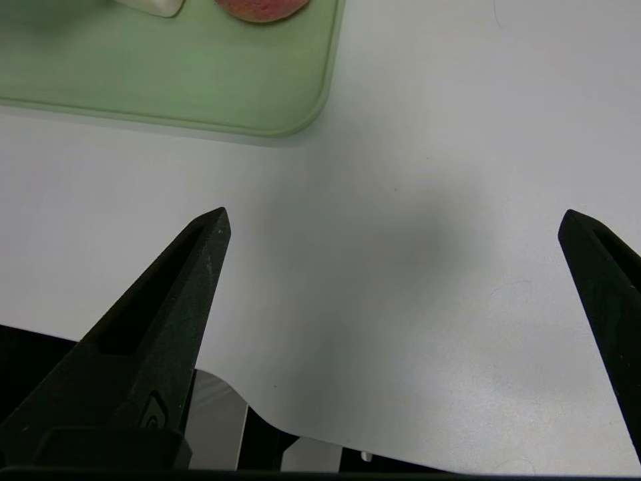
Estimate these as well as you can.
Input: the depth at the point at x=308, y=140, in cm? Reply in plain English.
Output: It's roughly 26.3 centimeters from the lens.
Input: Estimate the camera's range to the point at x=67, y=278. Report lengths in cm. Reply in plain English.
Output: About 29.1 centimeters from the camera.
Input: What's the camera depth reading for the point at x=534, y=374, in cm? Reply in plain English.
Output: The point at x=534, y=374 sits about 22.3 centimeters away.
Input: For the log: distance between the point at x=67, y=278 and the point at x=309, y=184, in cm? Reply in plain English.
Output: Somewhere around 17.0 centimeters.
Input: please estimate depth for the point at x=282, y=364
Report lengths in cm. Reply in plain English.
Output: Somewhere near 25.5 centimeters.
